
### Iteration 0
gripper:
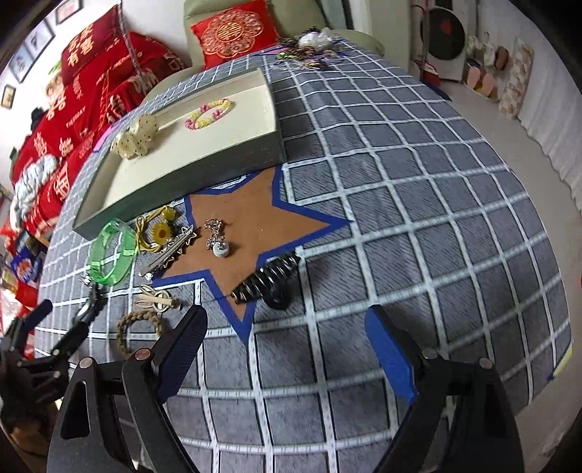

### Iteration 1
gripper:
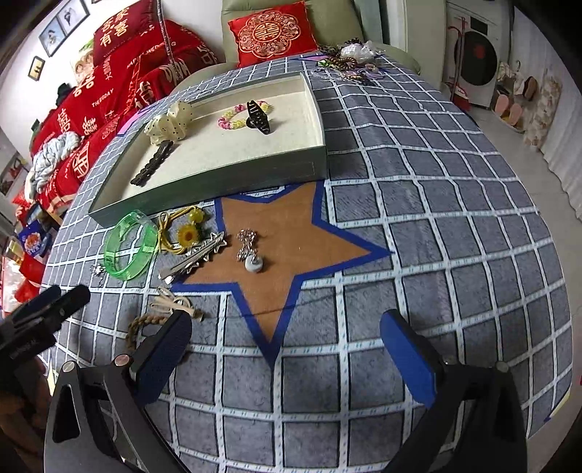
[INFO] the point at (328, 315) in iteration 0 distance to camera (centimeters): 12.8

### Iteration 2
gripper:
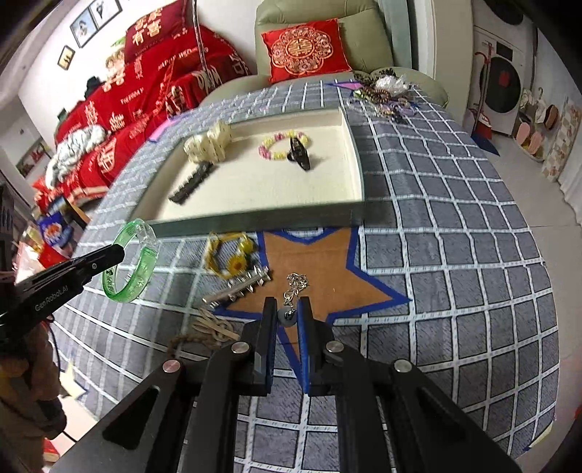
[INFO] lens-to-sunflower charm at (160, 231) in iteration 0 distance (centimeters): 17.3
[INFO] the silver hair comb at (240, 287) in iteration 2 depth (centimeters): 19.1
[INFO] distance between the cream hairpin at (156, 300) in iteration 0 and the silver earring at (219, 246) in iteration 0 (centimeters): 7.1
